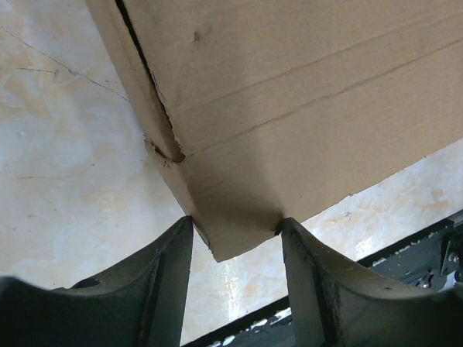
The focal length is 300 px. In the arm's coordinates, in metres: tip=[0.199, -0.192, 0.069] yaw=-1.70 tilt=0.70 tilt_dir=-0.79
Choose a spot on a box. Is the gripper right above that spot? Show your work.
Box: at (277, 108)
Going straight down, the gripper lands at: (241, 225)
Gap right in the picture ≈ 0.014 m
Gap up in the picture ≈ 0.056 m
Picture right, in the arm's axes = (cos(yaw), sin(yaw)) = (cos(-1.70), sin(-1.70)) = (-0.129, -0.992)
Picture up, in the arm's axes = (-sin(yaw), cos(yaw)) = (0.992, -0.129)
Move = gap right × picture right + gap up × picture up = 0.014 × (-0.129, -0.992) + 0.056 × (0.992, -0.129) = (0.054, -0.021) m
Goal = tip + move = (0.199, -0.192) + (0.054, -0.021) = (0.253, -0.213) m
Length of the move = √(0.054² + (-0.021)²) = 0.058 m
Lined up (within 0.02 m)? 0.058 ≥ 0.02, so no
